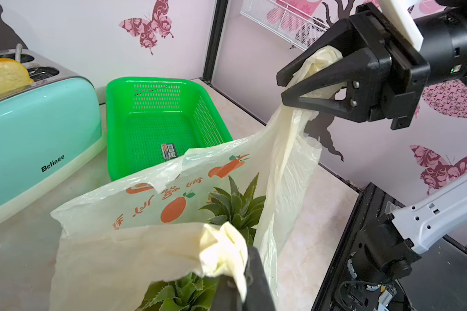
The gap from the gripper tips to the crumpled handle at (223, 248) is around 0.022 m.
